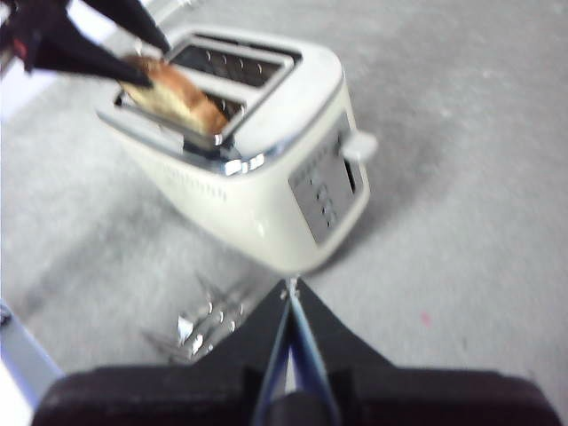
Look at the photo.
With respect to the gripper, is the toaster located at (267, 177) located on the left or on the right? Left
Advance the TCP 40 centimeters along its approach direction: would it remain short of the toaster located at (267, 177)? Return a boolean. False
